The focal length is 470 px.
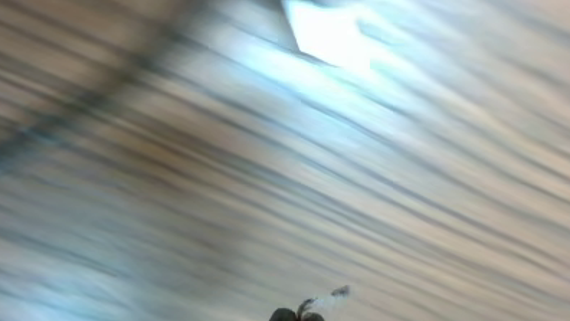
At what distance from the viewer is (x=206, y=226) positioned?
12.6cm

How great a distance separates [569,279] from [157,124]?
0.490ft

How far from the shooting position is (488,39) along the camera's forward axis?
0.418 ft

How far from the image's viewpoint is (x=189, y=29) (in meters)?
0.110

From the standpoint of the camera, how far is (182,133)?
0.383 feet

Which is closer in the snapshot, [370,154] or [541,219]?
[370,154]

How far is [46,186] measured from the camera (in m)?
0.113

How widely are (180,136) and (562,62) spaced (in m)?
0.112

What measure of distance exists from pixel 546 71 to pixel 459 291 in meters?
0.074

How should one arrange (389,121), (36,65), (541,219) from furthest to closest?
1. (541,219)
2. (389,121)
3. (36,65)

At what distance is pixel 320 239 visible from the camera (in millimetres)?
134

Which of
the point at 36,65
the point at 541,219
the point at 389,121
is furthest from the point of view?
the point at 541,219

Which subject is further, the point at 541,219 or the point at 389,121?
the point at 541,219

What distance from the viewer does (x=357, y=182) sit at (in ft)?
0.431

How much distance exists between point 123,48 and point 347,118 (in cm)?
5.8

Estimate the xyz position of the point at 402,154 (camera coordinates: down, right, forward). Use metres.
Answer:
(-0.002, 0.033, 0.132)

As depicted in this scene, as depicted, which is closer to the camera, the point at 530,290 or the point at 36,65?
the point at 36,65

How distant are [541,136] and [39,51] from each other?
13.9 cm

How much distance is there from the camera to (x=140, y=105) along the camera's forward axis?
113 millimetres

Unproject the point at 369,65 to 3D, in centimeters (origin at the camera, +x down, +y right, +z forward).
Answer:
(-2.5, 2.2, 12.2)

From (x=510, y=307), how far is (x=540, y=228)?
30 millimetres

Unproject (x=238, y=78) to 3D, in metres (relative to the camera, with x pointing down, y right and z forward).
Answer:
(-0.020, -0.011, 0.116)

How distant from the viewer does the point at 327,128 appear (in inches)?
4.90
